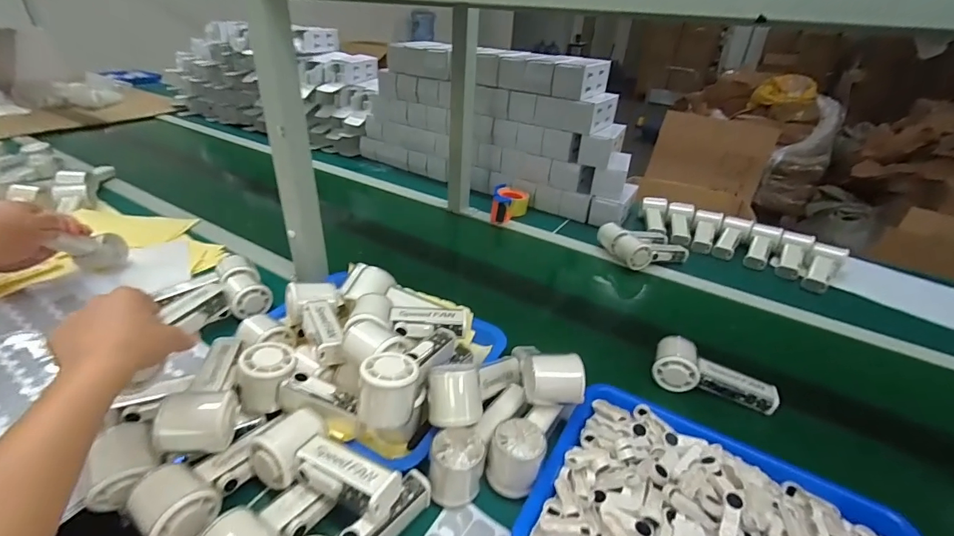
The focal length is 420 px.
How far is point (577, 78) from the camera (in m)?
0.950
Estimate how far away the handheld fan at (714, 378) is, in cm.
57.9
